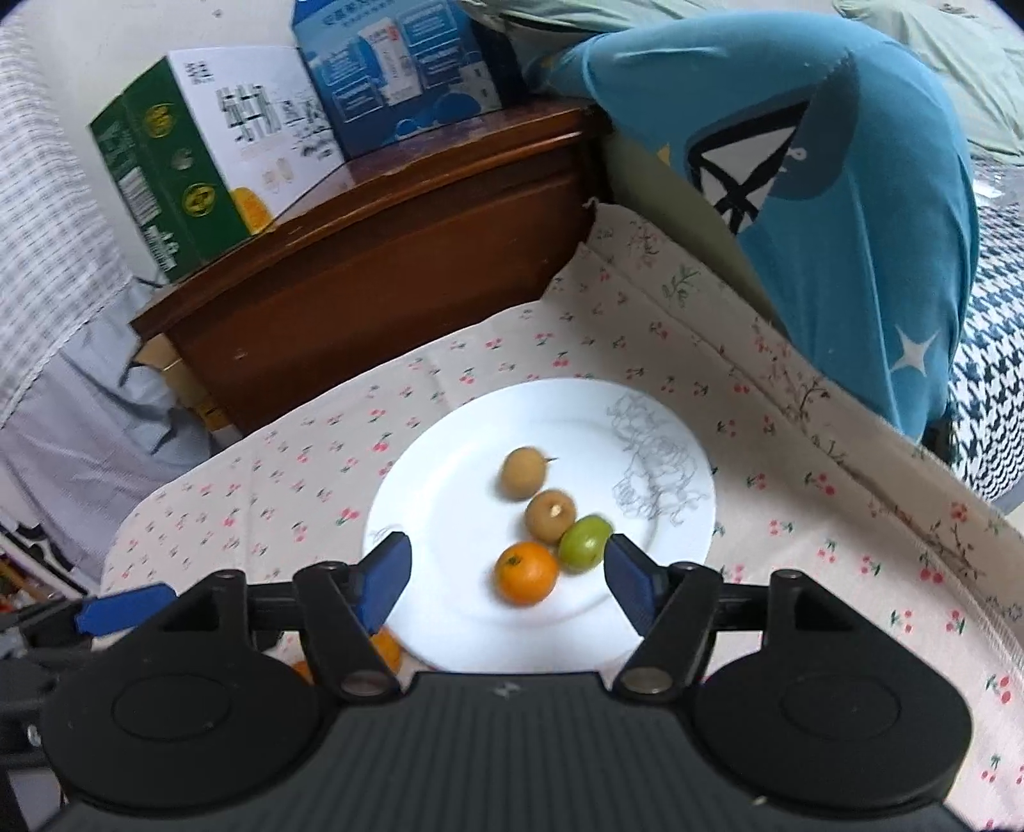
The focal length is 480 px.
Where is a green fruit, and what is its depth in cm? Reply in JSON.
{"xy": [581, 550], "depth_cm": 22.6}
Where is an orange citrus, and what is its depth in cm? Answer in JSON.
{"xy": [524, 570], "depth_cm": 21.9}
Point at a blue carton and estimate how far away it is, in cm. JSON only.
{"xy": [396, 70], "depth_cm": 44.7}
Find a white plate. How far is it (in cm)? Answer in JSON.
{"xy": [631, 463], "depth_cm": 27.4}
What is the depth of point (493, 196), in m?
0.37
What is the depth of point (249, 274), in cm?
36.1
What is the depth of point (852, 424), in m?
0.17
